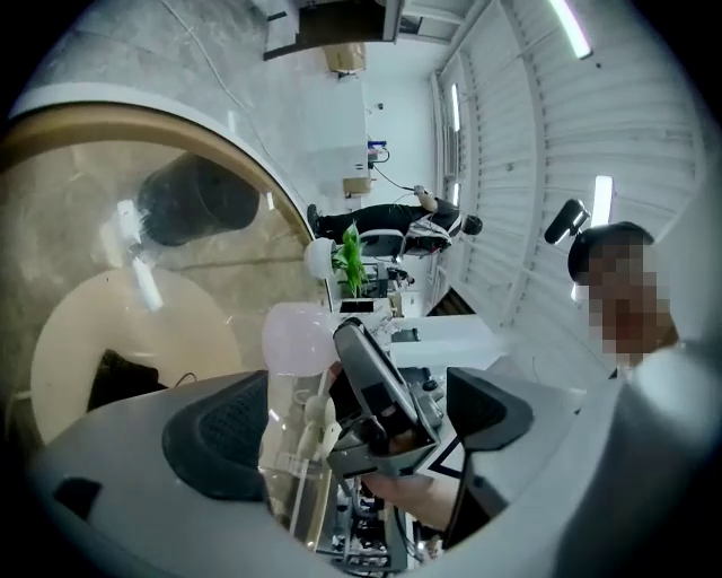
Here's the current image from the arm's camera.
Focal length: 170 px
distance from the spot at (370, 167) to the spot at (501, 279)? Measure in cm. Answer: Just about 291.9 cm.
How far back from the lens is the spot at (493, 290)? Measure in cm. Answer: Somewhere near 282.3 cm.
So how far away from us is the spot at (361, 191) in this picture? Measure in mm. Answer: About 4034 mm from the camera.
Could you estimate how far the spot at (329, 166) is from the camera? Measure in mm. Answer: I'd estimate 1828 mm.
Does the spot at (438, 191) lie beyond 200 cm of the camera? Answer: yes
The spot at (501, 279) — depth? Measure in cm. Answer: The camera is 261.2 cm from the spot at (501, 279).
